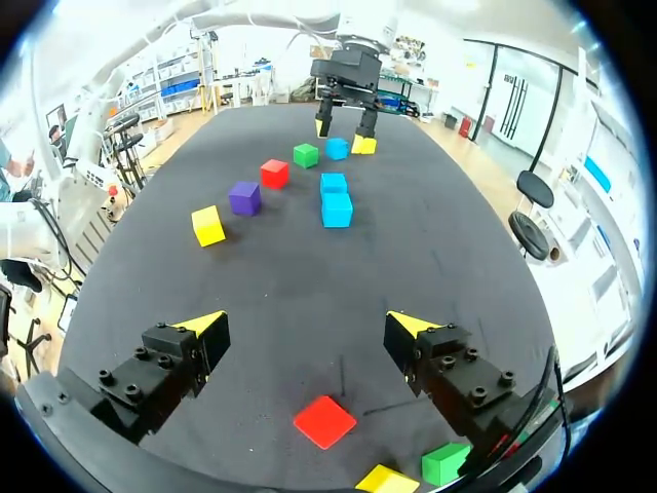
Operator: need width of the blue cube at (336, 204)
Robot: 3.5 centimetres
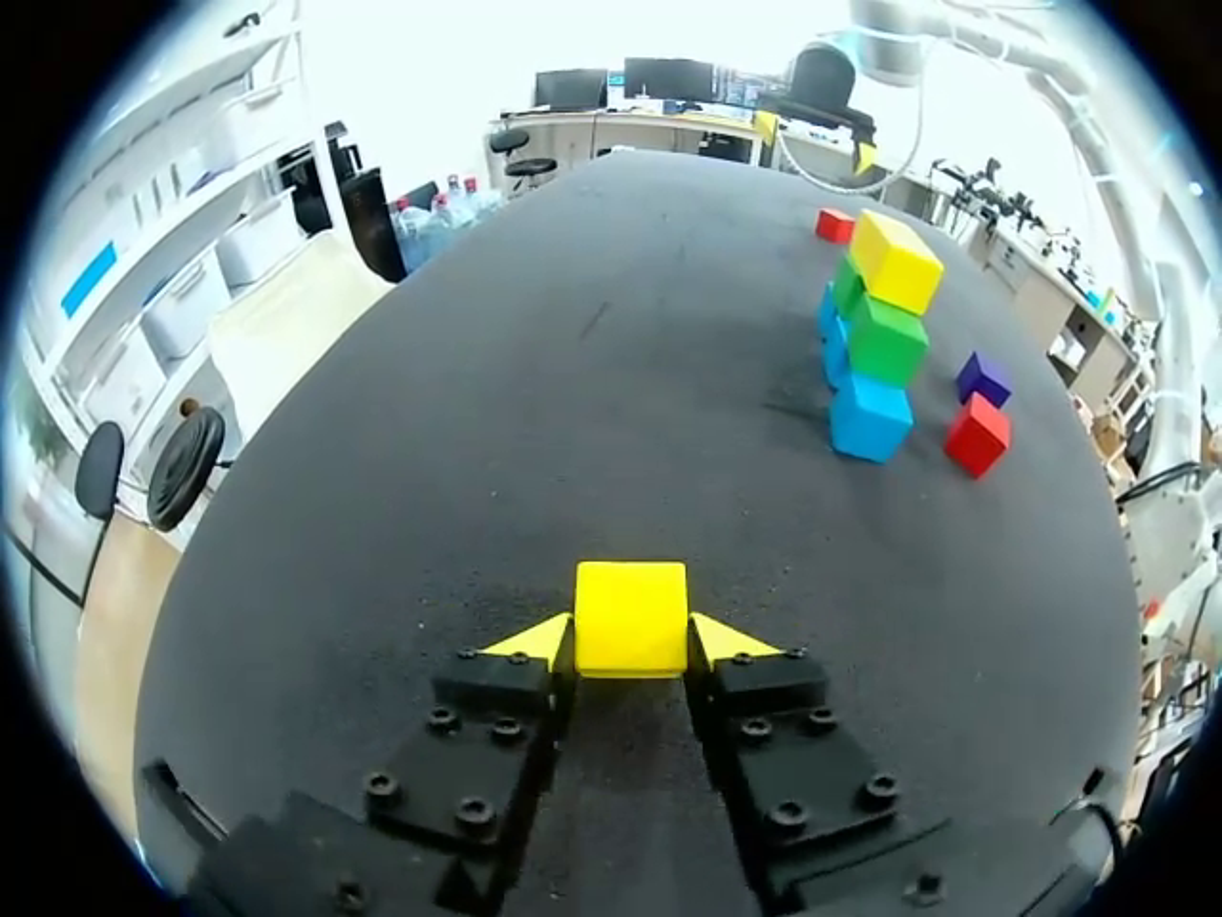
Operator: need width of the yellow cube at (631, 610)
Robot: 2.9 centimetres
